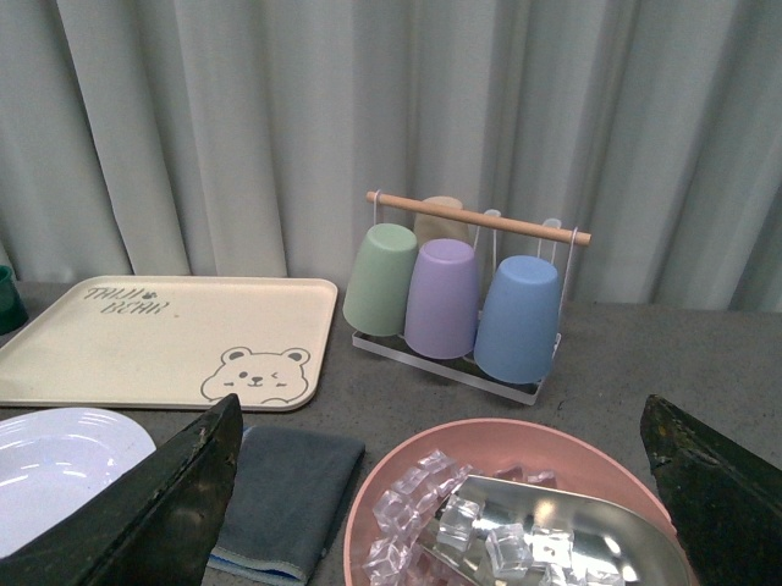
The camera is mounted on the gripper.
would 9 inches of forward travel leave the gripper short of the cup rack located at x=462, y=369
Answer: Yes.
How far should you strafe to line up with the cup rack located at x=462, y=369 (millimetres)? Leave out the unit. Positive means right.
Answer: 70
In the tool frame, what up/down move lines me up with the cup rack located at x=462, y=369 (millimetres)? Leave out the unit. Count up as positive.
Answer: -269
